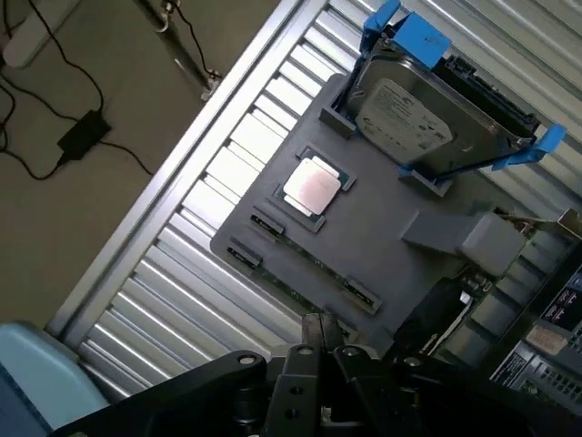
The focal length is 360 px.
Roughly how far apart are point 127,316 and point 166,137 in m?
0.926

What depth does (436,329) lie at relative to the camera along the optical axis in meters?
0.271

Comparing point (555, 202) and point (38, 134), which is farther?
point (38, 134)

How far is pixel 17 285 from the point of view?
120.8 cm

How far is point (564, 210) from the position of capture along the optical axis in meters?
0.345

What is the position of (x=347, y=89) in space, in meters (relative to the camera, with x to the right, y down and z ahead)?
(0.044, -0.102, 0.274)

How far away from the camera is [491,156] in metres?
0.219

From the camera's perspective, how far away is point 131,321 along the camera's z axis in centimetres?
35.5

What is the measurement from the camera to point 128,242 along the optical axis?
35.2 centimetres

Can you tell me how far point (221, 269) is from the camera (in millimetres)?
349

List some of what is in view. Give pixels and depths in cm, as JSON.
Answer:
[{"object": "grey holder", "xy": [382, 214], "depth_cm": 33.9}, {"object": "square processor chip", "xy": [311, 187], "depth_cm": 32.4}, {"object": "floor", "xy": [91, 237], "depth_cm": 119.3}, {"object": "ram", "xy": [302, 283], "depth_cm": 34.2}]

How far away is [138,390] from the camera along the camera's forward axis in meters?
0.355

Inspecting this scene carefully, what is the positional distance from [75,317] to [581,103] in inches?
21.13

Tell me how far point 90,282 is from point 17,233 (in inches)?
44.15

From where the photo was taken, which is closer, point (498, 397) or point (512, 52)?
point (498, 397)

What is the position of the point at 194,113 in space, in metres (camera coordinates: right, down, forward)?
(-0.314, -0.357, 1.165)

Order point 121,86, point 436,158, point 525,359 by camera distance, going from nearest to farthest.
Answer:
point 436,158 → point 525,359 → point 121,86

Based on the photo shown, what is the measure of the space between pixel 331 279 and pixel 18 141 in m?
1.313
